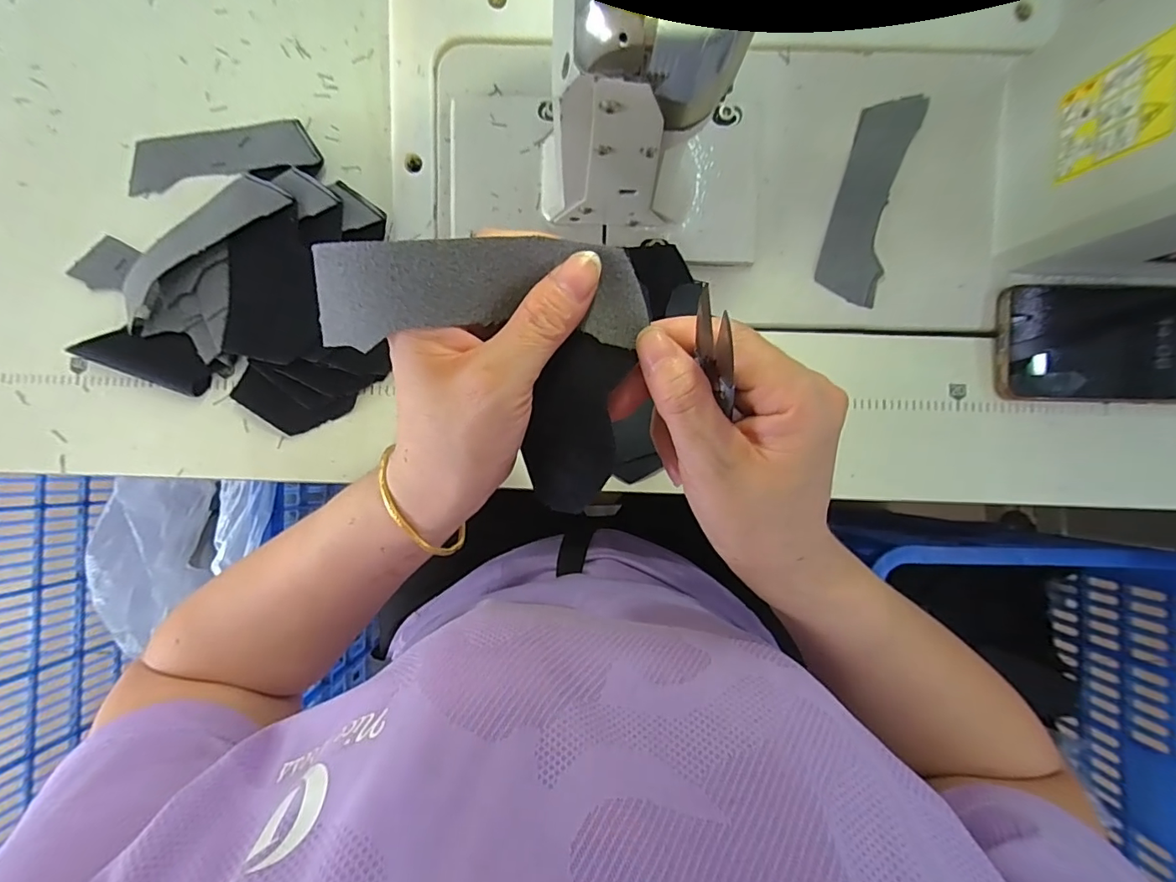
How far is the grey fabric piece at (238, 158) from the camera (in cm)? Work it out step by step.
Edge pixels: (131, 171), (316, 146)
Actual size ≈ 12.8 cm
Size in pixels = √((316 − 131)² + (171 − 146)²) = 187 px
Focal length ≈ 500 px
Distance from the camera = focal length × actual size ÷ size in pixels = 500 × 12.8 ÷ 187 = 34.2 cm
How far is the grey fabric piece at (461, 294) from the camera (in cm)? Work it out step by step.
Edge pixels: (316, 294), (641, 292)
Actual size ≈ 12.2 cm
Size in pixels = √((641 − 316)² + (294 − 292)²) = 325 px
Distance from the camera = focal length × actual size ÷ size in pixels = 500 × 12.2 ÷ 325 = 18.8 cm
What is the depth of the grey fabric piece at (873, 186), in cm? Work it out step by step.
Edge pixels: (907, 96), (847, 302)
Actual size ≈ 14.2 cm
Size in pixels = √((907 − 847)² + (302 − 96)²) = 215 px
Distance from the camera = focal length × actual size ÷ size in pixels = 500 × 14.2 ÷ 215 = 33.0 cm
